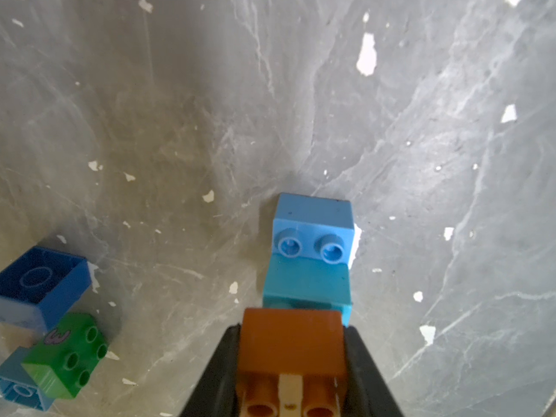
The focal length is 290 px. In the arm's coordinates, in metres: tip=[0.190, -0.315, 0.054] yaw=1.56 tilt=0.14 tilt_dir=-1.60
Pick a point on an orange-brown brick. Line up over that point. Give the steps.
Orange-brown brick: pixel (291, 350)
Spot straight below the gripper: (284, 343)
Error right in the picture ≈ 0.003 m
Error up in the picture ≈ 0.013 m (measured in the arm's xy plane; from this camera angle, the point appears below the landing spot)
Picture right, in the arm's axes = (cos(yaw), sin(yaw)) = (cos(1.56), sin(1.56)) = (0.011, 1.000)
Picture up, in the arm's axes = (-sin(yaw), cos(yaw)) = (-1.000, 0.011)
Move = error right · picture right + error up · picture up = 0.003 · (0.011, 1.000) + 0.013 · (-1.000, 0.011) = (-0.013, 0.003) m
New position = tip + move = (0.190, -0.315) + (-0.013, 0.003) = (0.177, -0.312) m
Distance to move = √((-0.013)² + 0.003²) = 0.013 m
Lined up already (within 0.02 m)? 0.013 < 0.02, so yes
